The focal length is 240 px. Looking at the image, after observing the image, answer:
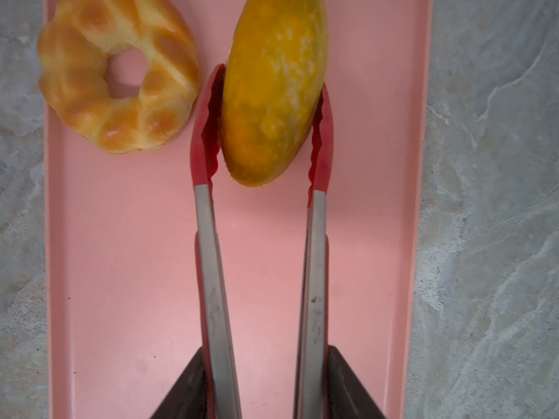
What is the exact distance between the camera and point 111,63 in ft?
0.565

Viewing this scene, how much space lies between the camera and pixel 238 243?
179 mm

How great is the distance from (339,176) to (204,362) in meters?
0.147

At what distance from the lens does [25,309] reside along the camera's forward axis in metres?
0.173

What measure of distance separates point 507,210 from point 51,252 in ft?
1.152

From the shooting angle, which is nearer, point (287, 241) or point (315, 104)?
point (315, 104)

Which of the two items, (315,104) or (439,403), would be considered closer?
(315,104)

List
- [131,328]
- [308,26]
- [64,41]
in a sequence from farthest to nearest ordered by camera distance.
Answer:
[131,328] > [64,41] > [308,26]

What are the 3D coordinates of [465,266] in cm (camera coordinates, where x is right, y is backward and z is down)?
(14.6, -19.2, 4.3)

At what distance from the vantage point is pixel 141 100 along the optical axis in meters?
0.153

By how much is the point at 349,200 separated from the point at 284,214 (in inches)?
2.00

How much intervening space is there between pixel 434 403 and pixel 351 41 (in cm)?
27.3

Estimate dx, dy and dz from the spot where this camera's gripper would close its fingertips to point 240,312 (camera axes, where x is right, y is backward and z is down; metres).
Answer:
(-0.024, -0.088, 0.019)

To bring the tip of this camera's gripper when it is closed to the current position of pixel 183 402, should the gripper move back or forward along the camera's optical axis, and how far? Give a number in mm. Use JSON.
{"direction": "back", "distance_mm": 30}

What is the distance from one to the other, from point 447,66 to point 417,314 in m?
0.180

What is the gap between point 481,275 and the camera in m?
0.193

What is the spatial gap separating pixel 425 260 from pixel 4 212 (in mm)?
334

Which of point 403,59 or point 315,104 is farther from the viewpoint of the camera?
point 403,59

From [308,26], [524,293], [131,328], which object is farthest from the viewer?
[524,293]

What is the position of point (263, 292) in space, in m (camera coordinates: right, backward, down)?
(-0.013, -0.180, 0.061)

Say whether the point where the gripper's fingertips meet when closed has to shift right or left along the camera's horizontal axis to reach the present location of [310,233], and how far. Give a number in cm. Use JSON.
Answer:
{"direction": "right", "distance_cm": 1.7}

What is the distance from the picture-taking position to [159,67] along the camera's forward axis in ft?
0.497

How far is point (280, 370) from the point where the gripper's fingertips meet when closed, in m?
0.110

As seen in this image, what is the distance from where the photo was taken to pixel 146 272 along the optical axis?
17.5 centimetres

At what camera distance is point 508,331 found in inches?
7.63

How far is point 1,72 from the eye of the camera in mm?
174

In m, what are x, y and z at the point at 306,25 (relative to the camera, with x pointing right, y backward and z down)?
(0.011, -0.110, -0.075)
